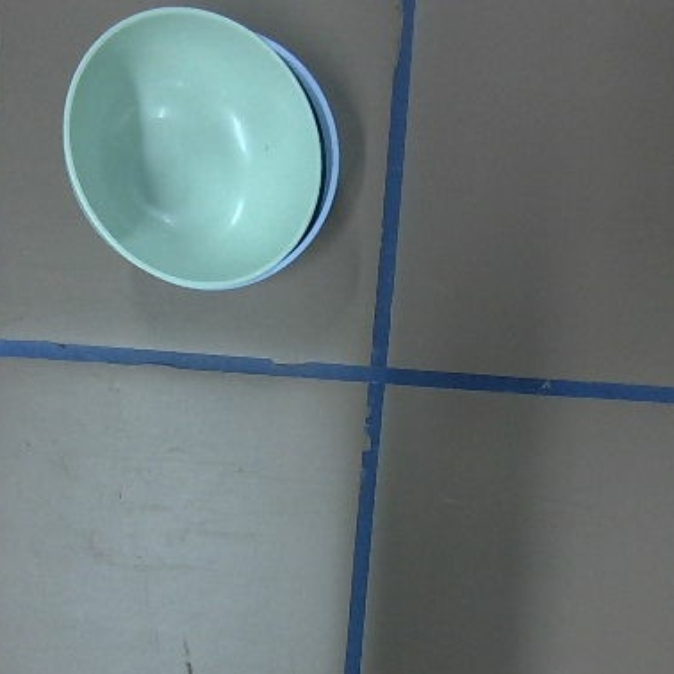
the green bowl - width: 13.9 centimetres
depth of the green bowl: 47.5 centimetres
